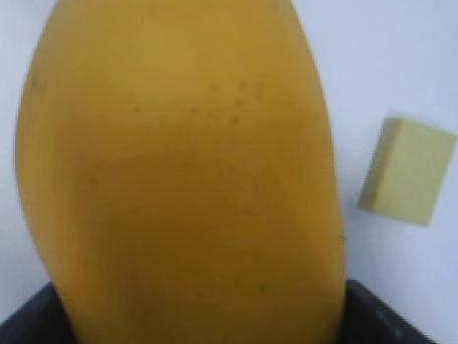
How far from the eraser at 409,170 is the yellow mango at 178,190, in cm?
It's about 11.5 cm.
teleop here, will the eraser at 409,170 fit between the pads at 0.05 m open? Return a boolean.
True
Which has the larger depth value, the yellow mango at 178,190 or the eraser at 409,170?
The eraser is deeper.
